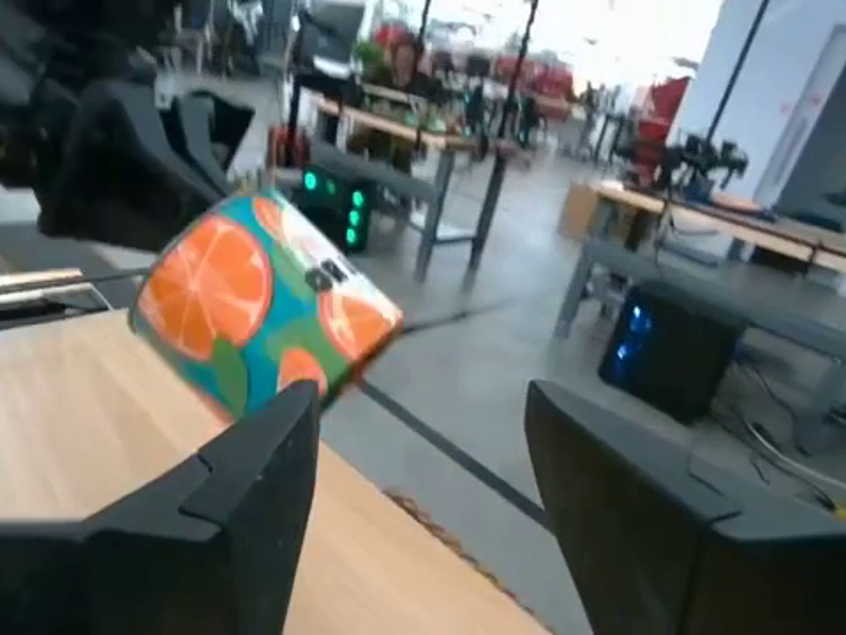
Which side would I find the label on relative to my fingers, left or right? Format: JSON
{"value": "left"}

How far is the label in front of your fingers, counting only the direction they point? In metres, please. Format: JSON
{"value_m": 0.045}

